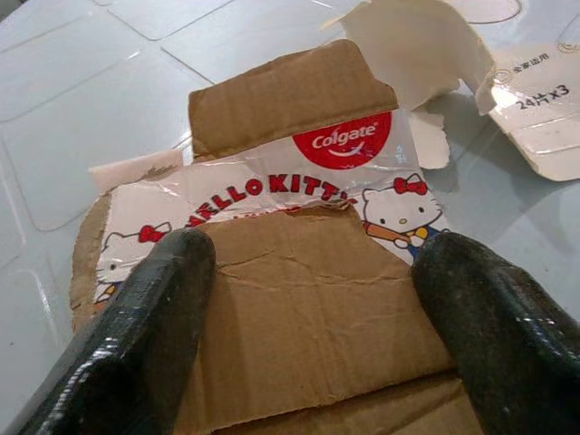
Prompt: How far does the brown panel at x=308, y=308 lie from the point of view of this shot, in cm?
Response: 9.7 cm

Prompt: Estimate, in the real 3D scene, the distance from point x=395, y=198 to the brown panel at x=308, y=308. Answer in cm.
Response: 4.7 cm

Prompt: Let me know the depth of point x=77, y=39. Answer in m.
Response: 0.273 m

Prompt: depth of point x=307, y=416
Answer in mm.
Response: 83 mm

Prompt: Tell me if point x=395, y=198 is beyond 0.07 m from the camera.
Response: Yes

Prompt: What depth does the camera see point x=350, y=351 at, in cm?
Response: 8.9 cm

